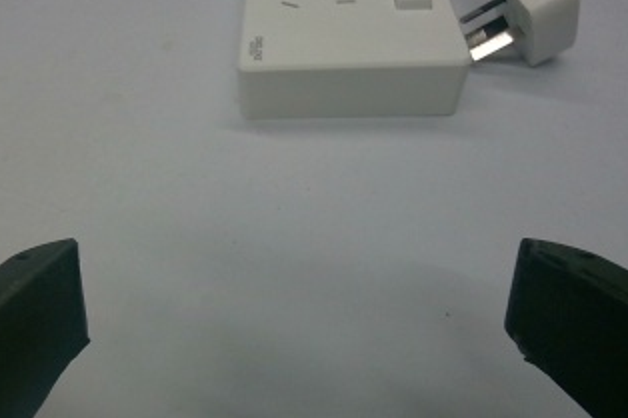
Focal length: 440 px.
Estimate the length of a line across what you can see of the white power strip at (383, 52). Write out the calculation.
Actual size ~ 13.1 cm
Opposite edges: (241, 52), (559, 52)
Size in pixels = 559 - 241 = 318 px
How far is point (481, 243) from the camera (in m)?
0.142
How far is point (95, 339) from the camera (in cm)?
13.2
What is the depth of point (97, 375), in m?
0.126
